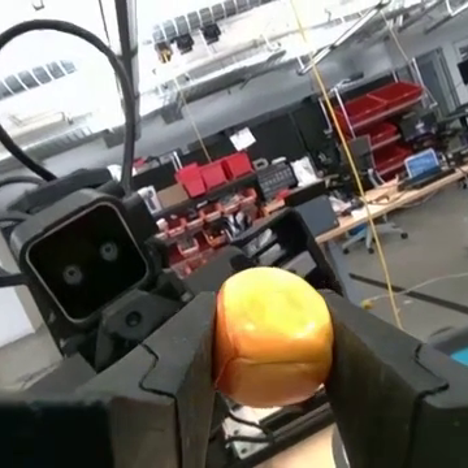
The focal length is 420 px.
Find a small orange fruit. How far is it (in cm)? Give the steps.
Location: (274, 334)
Endpoints: (270, 406), (277, 270)
Span in pixels = √((277 - 270)² + (406 - 270)²) = 136 px
True span ≈ 2.9 cm
Distance = focal length · true span / span in pixels = 420 · 2.9 / 136 = 9.0 cm
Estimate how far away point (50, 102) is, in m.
4.166
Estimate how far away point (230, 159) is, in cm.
230.2
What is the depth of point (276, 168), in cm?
473.4
